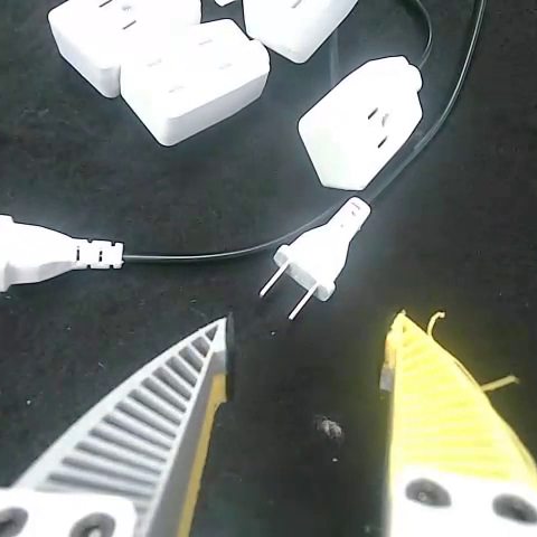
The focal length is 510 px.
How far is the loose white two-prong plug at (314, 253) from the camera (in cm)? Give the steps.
Physical span ≈ 2.1 cm
Edge pixels: (291, 242), (343, 267)
Span in pixels = sqrt((343 - 291)^2 + (267 - 242)^2) = 58 px
Distance = focal length * physical span / span in pixels = 510 * 2.1 / 58 = 18.5 cm
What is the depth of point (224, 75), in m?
0.185
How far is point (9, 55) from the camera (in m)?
0.195
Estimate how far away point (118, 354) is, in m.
0.167
